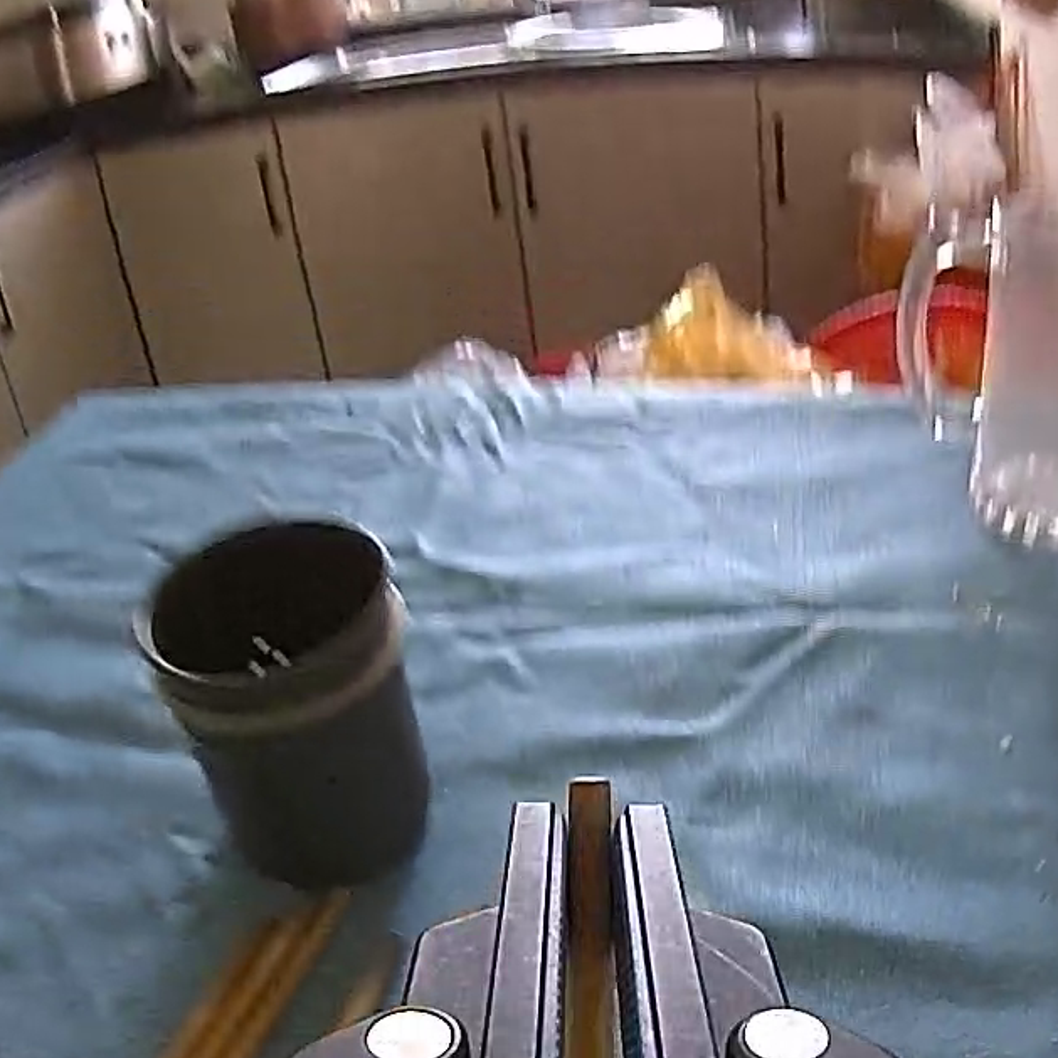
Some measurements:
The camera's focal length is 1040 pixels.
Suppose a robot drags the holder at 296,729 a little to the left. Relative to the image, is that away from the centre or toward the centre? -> Away from the centre
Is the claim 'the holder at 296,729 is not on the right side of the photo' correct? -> Yes
